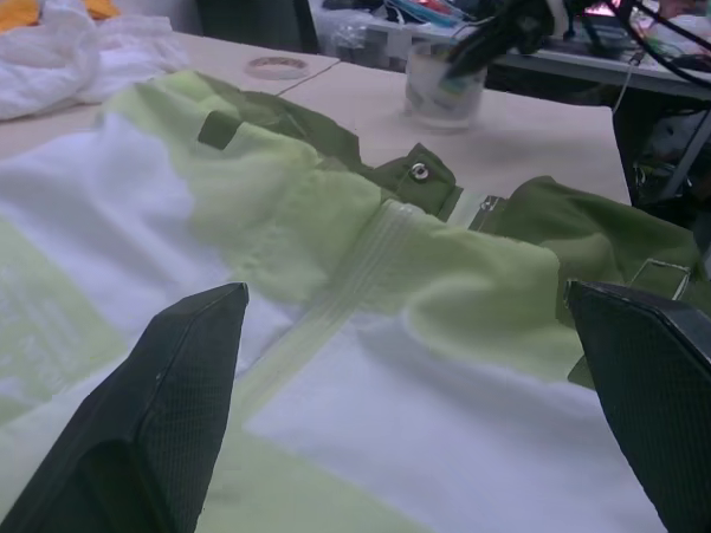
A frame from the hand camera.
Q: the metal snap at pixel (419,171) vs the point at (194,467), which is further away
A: metal snap at pixel (419,171)
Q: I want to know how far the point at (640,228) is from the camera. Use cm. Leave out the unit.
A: 28.2
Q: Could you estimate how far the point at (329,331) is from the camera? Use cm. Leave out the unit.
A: 22.9
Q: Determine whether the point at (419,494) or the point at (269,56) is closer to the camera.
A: point at (419,494)
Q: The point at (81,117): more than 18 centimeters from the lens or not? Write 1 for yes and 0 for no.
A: 1
